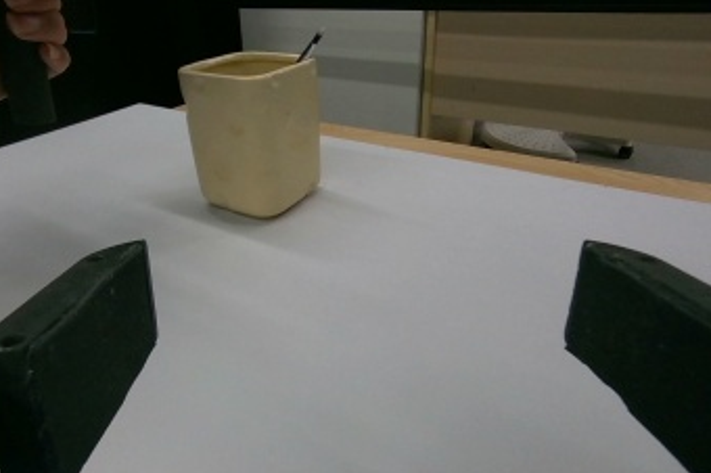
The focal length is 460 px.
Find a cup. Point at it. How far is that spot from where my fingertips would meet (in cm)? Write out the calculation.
Where the fingertips would meet: at (355, 256), depth ≈ 11.2 cm
Cup: at (254, 130), depth ≈ 30.9 cm
Forward = object depth - fingertip depth = 30.9 - 11.2 = 19.7 cm
Right of the fingertips ≈ -5.3 cm
Down from the fingertips ≈ -7.4 cm
Distance = sqrt(forward^2 + right^2 + down^2) = sqrt(19.7^2 + (-5.3)^2 + (-7.4)^2) = 21.7 cm
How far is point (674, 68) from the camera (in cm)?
113.3
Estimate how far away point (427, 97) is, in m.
1.522
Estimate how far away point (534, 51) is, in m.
1.287
